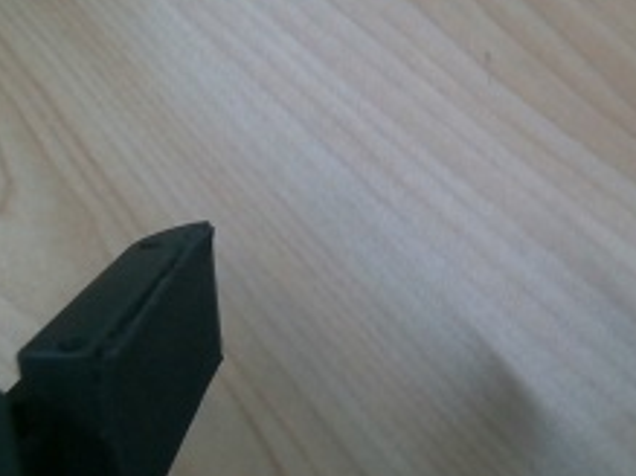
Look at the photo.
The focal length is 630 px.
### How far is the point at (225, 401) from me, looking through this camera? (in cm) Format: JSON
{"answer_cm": 11.5}

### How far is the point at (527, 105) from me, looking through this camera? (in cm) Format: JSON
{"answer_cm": 14.4}

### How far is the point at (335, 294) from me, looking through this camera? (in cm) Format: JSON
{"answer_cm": 12.3}

